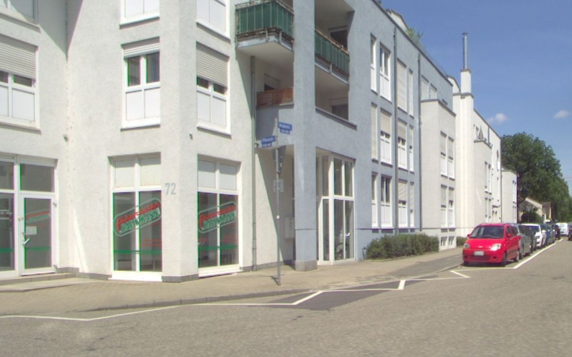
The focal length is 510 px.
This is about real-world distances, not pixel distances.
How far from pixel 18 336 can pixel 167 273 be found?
605 centimetres

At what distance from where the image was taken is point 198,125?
14.7 metres

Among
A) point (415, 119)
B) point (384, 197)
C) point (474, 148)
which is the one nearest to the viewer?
point (384, 197)

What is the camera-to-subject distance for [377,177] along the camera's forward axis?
21.1m

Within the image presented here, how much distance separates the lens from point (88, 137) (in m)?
15.9

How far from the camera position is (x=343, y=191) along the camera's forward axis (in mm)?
18455

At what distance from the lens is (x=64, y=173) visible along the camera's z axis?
633 inches

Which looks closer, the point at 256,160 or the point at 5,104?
the point at 5,104

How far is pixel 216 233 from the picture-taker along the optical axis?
15161 mm

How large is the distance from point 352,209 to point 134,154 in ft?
26.7

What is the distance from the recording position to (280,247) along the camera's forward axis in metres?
17.7

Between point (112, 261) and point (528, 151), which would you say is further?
point (528, 151)

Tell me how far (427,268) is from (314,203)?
14.4ft

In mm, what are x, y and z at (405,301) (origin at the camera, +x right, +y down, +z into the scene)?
(2385, 2363, 9774)

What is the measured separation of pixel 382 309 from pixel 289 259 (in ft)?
30.8

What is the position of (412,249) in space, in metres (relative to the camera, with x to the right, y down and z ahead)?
(5.59, 2.98, 21.65)

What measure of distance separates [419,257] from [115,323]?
619 inches

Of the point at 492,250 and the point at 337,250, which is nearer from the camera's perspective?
the point at 492,250

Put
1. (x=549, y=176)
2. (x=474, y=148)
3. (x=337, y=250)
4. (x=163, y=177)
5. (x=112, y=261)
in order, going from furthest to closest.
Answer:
(x=549, y=176)
(x=474, y=148)
(x=337, y=250)
(x=112, y=261)
(x=163, y=177)

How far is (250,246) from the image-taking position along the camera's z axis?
16.3 m

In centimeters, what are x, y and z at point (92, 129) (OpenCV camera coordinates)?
(-545, -132, 1581)

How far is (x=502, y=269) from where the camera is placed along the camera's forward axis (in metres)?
15.7

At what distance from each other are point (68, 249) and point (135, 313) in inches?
279
